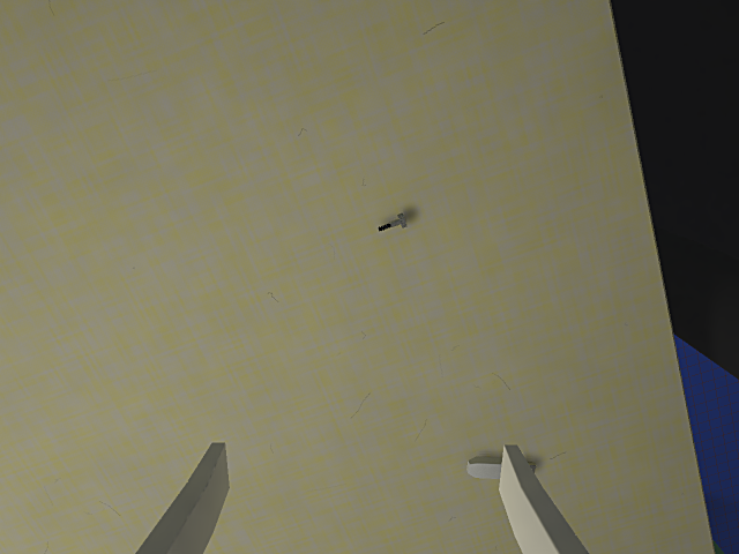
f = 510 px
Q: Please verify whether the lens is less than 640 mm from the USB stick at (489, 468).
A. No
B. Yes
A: B
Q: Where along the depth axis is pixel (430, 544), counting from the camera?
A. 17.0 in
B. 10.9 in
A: A
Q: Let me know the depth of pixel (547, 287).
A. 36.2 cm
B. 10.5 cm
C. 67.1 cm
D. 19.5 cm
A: A
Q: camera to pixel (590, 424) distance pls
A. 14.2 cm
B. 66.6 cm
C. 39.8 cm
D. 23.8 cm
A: C
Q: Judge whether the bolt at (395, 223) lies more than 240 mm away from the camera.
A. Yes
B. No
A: A
